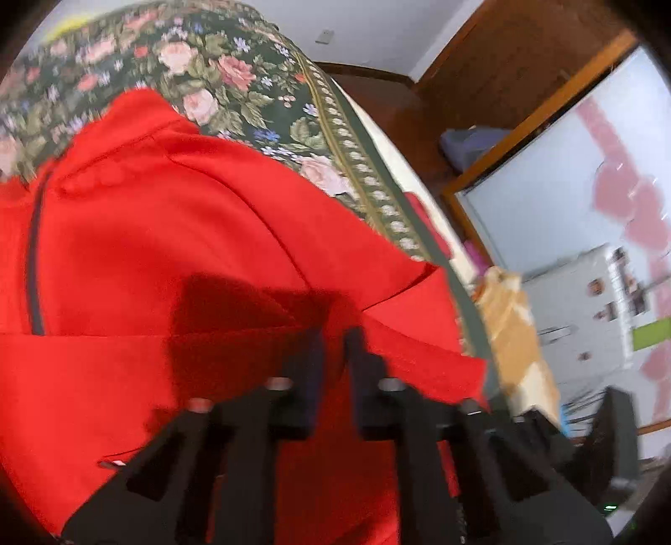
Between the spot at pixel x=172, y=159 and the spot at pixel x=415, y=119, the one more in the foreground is the spot at pixel x=172, y=159.
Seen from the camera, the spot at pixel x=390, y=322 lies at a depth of 6.0in.
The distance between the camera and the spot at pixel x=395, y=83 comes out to 57.7in.
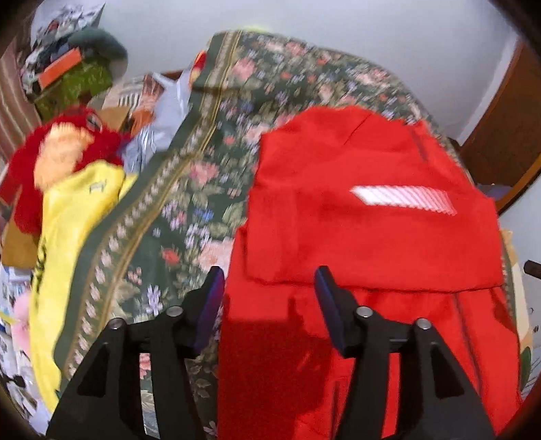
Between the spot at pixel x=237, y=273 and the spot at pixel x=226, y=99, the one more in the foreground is the spot at pixel x=237, y=273.
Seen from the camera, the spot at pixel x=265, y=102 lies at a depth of 14.1in.
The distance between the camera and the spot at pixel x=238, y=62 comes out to 12.9in.
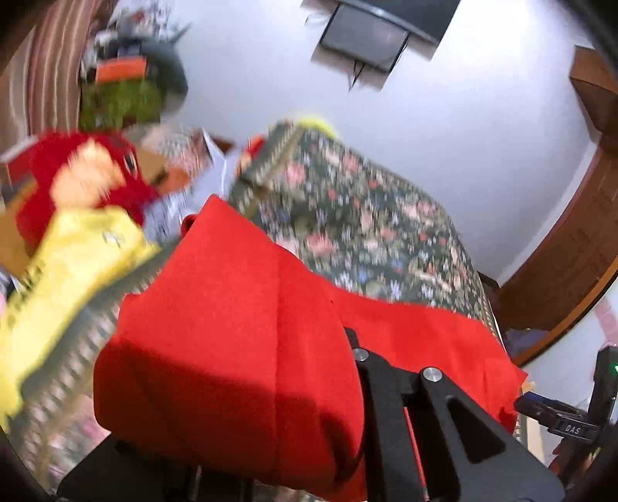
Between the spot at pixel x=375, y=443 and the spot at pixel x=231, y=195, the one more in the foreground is the spot at pixel x=375, y=443.
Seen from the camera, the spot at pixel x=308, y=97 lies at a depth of 42.2in.
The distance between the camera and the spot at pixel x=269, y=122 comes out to 46.3in.
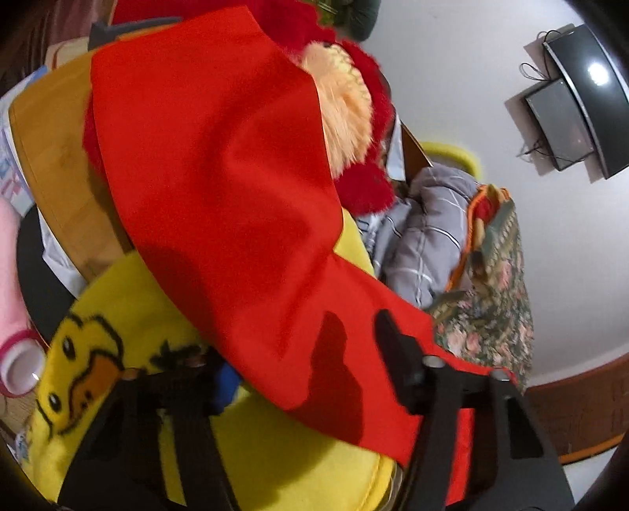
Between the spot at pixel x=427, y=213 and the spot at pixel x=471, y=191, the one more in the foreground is the spot at pixel x=427, y=213.
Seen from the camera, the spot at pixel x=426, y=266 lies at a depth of 9.6in.
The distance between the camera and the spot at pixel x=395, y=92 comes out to 37.0in.
